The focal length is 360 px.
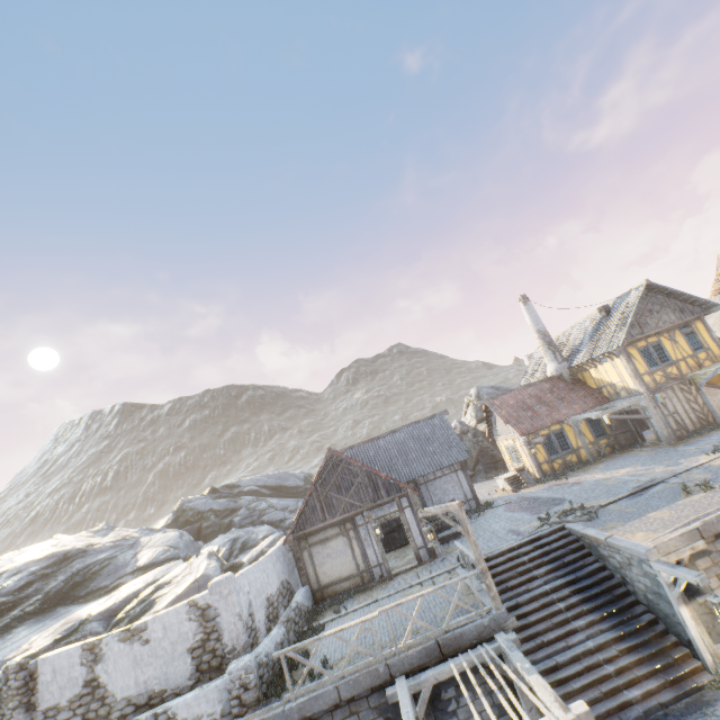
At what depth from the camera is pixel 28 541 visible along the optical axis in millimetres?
79688

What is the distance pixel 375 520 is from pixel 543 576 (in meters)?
6.75

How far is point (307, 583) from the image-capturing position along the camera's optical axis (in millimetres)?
15438

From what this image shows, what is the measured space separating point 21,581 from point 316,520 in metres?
16.5

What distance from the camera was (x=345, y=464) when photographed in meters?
16.5

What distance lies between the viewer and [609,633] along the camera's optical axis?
10.8 m

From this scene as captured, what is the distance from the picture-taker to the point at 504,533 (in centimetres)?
1573

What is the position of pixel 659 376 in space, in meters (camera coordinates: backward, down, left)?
(-20.70, 0.94, -17.24)

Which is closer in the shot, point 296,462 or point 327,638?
point 327,638

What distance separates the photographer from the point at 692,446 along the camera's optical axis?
18.1 meters

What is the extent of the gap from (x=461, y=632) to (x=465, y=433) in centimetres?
2387

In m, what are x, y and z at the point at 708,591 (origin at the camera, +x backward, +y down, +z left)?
(-10.09, 6.48, -9.76)

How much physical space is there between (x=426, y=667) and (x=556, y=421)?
17.2m

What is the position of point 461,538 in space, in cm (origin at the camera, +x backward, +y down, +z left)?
(-1725, 854, -488)

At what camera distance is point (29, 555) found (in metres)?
21.8

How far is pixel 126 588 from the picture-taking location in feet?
60.0

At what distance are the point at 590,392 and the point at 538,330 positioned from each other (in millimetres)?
5502

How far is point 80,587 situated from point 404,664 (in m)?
19.7

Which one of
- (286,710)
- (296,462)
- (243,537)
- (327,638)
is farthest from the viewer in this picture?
(296,462)

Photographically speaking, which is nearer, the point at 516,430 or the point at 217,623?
the point at 217,623

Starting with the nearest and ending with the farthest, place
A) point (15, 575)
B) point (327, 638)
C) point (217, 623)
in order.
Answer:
point (217, 623), point (327, 638), point (15, 575)

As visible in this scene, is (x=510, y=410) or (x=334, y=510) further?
(x=510, y=410)

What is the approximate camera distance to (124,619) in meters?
15.2
